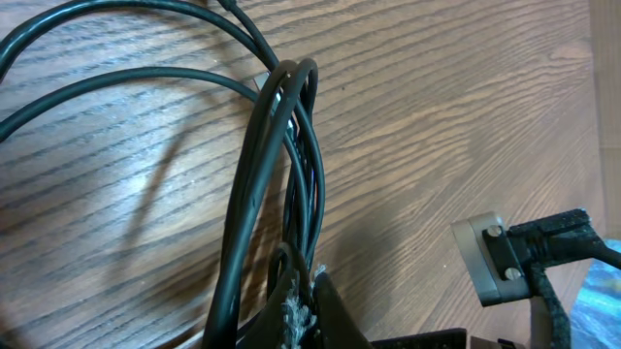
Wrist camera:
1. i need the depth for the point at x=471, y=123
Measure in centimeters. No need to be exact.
31 cm
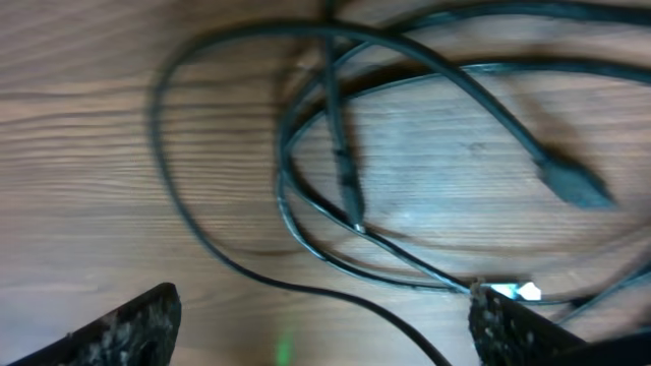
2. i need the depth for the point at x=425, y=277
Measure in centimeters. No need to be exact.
19 cm
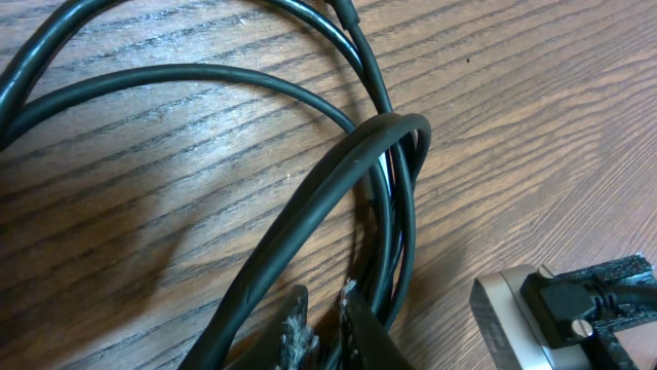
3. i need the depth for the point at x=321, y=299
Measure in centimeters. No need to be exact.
13 cm
